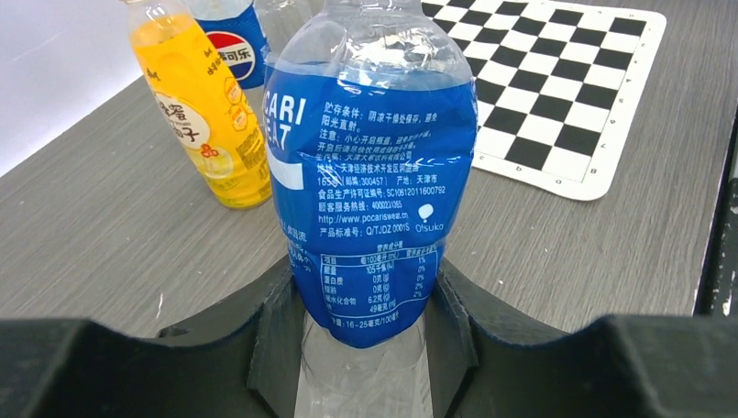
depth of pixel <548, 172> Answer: 37.6 cm
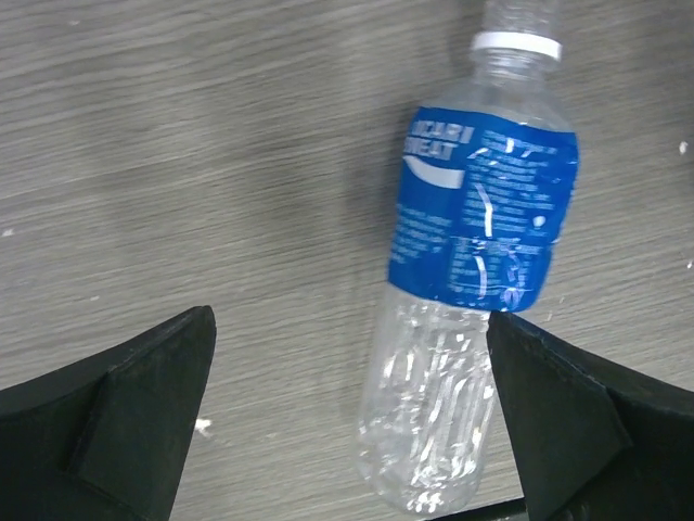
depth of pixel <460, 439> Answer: 19.0 cm
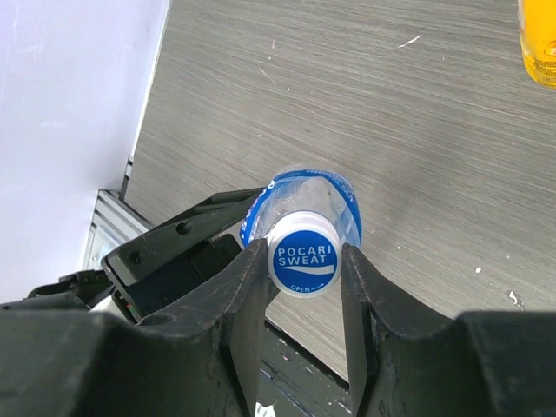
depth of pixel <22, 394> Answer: 3.2 cm
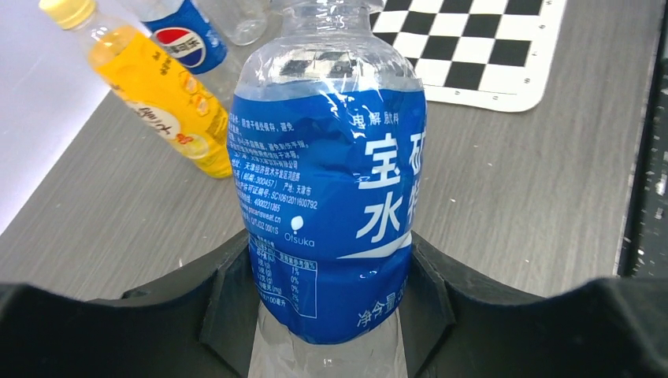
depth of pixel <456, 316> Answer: 6.9 cm
